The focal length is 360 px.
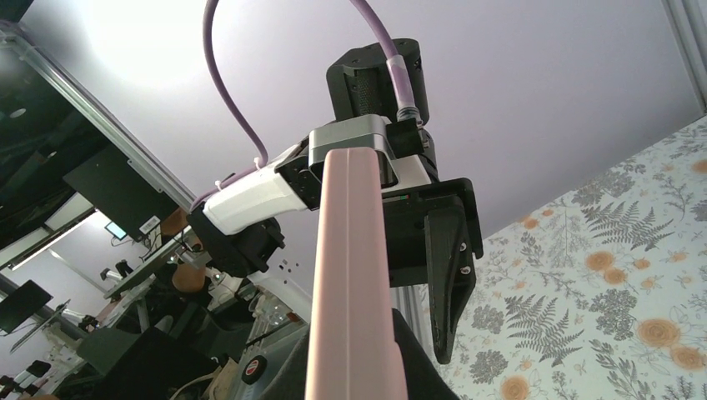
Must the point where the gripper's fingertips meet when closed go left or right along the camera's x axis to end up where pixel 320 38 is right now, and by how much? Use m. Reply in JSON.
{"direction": "left", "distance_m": 0.068}

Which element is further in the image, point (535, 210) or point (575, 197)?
point (535, 210)

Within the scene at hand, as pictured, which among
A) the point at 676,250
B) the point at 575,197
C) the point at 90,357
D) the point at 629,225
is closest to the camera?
the point at 676,250

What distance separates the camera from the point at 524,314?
0.59 meters

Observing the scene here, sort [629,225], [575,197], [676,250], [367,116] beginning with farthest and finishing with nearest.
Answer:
1. [575,197]
2. [629,225]
3. [676,250]
4. [367,116]

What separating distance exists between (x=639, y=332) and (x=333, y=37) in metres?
0.68

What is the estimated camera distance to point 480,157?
0.78m

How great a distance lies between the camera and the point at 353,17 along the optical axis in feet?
2.20

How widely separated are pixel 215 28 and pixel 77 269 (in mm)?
4047

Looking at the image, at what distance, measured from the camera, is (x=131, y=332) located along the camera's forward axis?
10.912 ft

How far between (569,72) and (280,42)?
1.869 feet

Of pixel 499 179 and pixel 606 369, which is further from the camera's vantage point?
pixel 499 179

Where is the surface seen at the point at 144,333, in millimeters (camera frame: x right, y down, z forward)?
(-825, 512, 1392)

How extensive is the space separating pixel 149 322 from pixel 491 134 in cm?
361.0

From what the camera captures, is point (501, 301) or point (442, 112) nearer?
point (501, 301)

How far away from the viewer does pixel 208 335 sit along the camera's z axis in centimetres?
317.0

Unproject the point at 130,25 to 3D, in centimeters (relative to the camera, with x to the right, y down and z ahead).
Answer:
(-43.8, -34.7, 69.2)

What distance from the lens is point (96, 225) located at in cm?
348.3

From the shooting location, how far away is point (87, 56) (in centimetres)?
72.1

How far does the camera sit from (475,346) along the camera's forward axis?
0.61m

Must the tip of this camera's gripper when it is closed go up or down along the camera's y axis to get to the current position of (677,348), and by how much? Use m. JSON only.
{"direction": "down", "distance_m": 0.140}

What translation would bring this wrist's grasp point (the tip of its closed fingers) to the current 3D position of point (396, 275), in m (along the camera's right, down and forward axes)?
(0.027, 0.017, 0.156)

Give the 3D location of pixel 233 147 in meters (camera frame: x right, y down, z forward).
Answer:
(-0.272, -0.125, 0.798)

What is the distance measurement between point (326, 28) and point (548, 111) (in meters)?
0.48

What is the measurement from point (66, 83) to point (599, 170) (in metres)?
1.15

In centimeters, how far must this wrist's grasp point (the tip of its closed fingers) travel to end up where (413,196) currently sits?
14.2

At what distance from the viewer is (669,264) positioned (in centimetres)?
50.3
